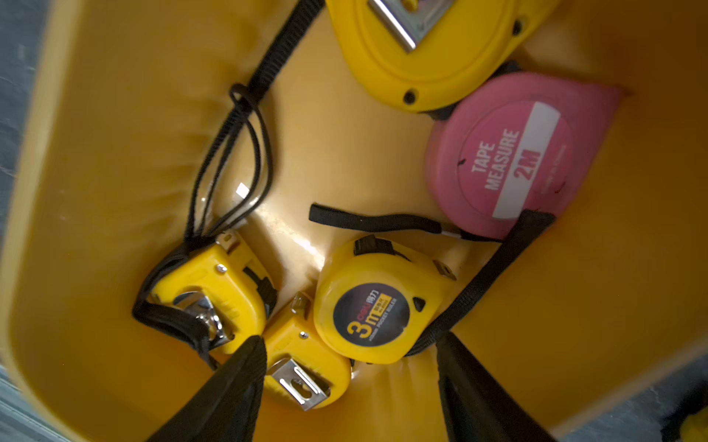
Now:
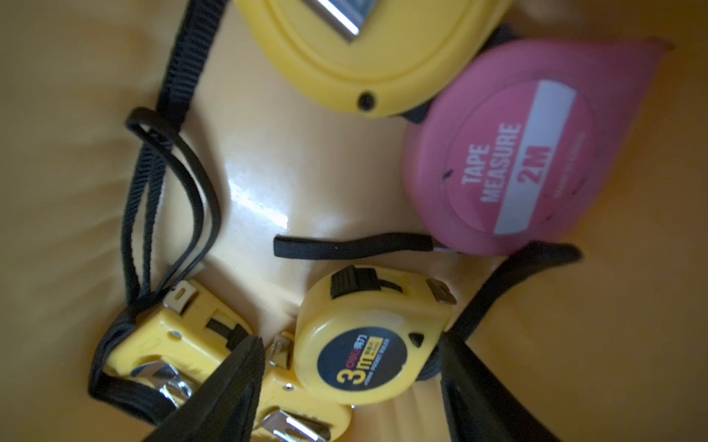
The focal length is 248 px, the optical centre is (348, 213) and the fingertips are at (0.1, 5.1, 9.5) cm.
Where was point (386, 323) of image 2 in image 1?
[396, 284]
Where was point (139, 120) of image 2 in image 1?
[236, 92]
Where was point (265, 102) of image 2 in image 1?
[326, 96]
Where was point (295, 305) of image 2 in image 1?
[316, 270]
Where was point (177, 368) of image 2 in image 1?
[212, 302]
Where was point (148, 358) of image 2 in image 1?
[191, 288]
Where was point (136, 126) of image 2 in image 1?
[231, 94]
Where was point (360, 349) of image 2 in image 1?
[371, 304]
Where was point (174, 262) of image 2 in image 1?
[223, 214]
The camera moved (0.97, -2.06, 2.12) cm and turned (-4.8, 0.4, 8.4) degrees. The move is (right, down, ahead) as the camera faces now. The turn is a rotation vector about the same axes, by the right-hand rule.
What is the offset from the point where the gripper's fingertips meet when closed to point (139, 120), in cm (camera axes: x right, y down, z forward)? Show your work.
Same point in image 1: (236, 92)
Lens distortion: small
Without the rotation = (236, 92) rotated by (4.8, -0.4, -8.4) degrees = (210, 84)
Shift in x = 210 - 139 = 71 px
Pixels from centre = 210 - 348 = -138 px
Depth = (focal length * move right - pixels from centre * move ahead) / shift = (248 * 0.97 - (-138) * 2.12) / 71 = (240.56 - (-292.56)) / 71 = 533.12 / 71 = 7.5 cm
Right of the camera ≈ -6.4 cm
Down from the camera ≈ -2.6 cm
From the fingertips = (right, down, depth) - fingertips = (-6.4, -2.6, 7.5) - (0.1, 5.1, 9.5) = (-6.5, -7.7, -2.0) cm
Would closing now pinch that exact spot? no
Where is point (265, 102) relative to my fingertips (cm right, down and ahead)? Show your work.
Same point in image 1: (326, 96)
Lens distortion: small
Without the rotation = (326, 96) rotated by (4.8, -0.4, -8.4) degrees = (304, 74)
Shift in x = 304 - 265 = 39 px
Pixels from centre = 304 - 348 = -44 px
Depth = (focal length * move right - pixels from centre * move ahead) / shift = (248 * 0.97 - (-44) * 2.12) / 39 = (240.56 - (-93.28)) / 39 = 333.84 / 39 = 8.6 cm
Right of the camera ≈ -2.9 cm
Down from the camera ≈ -3.6 cm
From the fingertips = (right, down, depth) - fingertips = (-2.9, -3.6, 8.6) - (0.1, 5.1, 9.5) = (-3.0, -8.7, -0.9) cm
Would closing now pinch that exact spot? no
